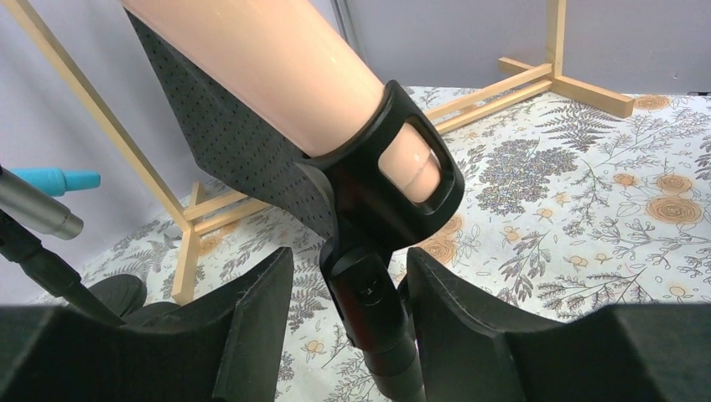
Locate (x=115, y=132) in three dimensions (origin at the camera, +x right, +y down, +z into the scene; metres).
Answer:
(-0.278, -0.083, 0.410)

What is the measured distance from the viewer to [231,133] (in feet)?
1.585

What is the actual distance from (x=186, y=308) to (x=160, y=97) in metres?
0.618

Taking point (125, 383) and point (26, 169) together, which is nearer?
point (125, 383)

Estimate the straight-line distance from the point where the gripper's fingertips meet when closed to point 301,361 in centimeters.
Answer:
21.1

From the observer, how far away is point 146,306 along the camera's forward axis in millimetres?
412

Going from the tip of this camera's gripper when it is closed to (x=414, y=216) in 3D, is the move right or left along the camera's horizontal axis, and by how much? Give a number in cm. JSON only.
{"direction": "right", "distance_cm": 1.9}

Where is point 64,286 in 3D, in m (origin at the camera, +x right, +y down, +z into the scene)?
(-0.250, 0.069, 0.305)

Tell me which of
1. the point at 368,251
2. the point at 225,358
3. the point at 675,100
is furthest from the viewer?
the point at 675,100

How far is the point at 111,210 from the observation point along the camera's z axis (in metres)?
0.589

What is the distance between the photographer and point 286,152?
1.062 ft

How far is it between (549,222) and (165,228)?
0.541 meters

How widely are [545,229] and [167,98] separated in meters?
0.562

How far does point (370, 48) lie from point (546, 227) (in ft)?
2.062

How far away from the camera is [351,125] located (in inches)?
3.72

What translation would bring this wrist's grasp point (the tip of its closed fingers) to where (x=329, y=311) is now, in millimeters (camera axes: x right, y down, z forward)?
(-24, 85, 201)

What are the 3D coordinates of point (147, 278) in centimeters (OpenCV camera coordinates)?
(-28.0, 9.9, 47.9)

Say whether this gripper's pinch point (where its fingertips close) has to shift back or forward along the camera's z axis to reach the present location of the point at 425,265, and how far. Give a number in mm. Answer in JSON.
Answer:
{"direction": "back", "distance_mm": 32}

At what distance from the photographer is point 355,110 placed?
9.4 cm

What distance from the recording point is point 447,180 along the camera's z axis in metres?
0.111

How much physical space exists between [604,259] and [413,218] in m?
0.289

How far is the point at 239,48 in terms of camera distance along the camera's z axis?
83 mm

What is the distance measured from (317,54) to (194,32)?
0.093ft

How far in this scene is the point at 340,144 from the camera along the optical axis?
9.6 cm

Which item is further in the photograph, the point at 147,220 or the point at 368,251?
the point at 147,220

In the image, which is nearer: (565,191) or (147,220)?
(565,191)

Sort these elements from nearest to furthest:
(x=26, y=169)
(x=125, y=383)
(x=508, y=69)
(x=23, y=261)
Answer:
(x=125, y=383) → (x=23, y=261) → (x=26, y=169) → (x=508, y=69)
